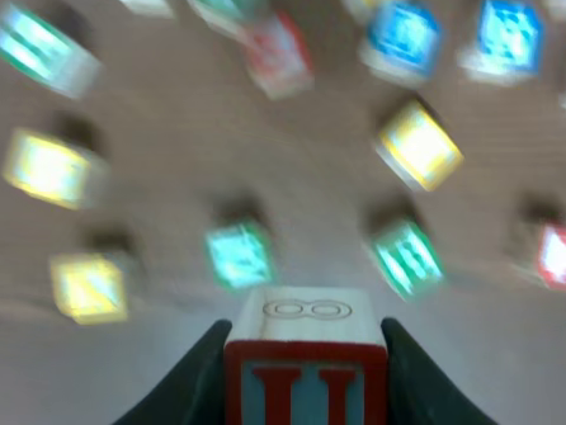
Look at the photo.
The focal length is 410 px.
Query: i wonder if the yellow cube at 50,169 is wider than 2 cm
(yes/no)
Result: yes
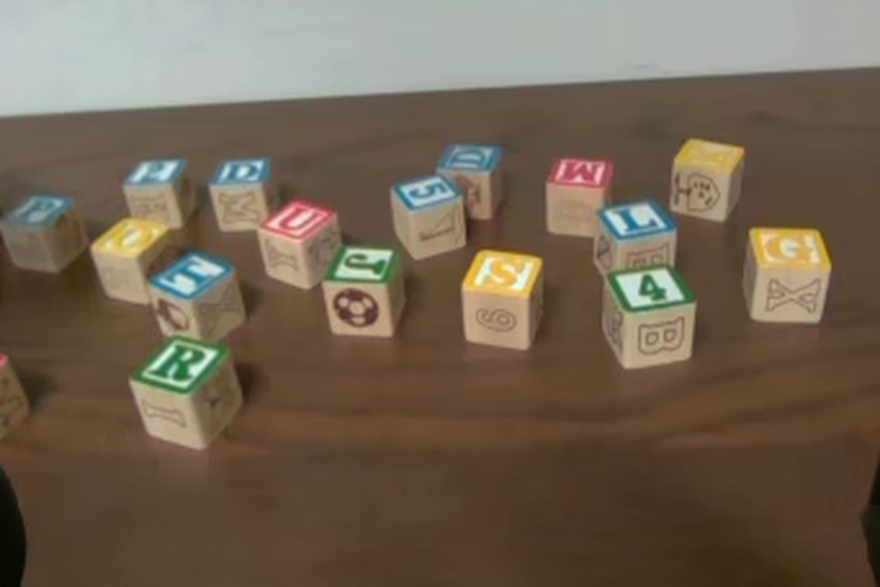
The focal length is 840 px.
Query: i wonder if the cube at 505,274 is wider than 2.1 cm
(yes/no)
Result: yes
